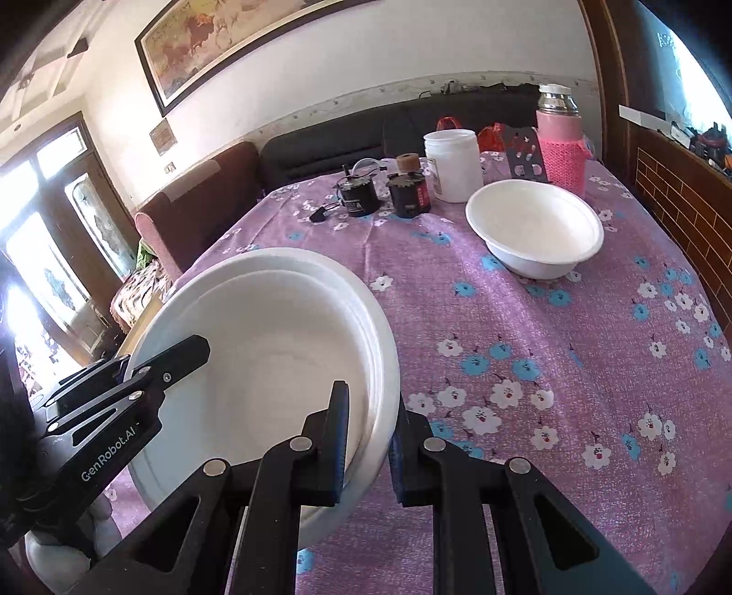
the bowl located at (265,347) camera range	16.7 cm.
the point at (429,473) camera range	6.9 cm.
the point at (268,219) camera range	59.9 cm.
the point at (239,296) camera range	15.8 cm.
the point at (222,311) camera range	15.9 cm.
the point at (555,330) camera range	20.0 cm.
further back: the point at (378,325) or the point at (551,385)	The point at (551,385).
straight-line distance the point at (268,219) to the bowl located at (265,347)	51.9 cm.
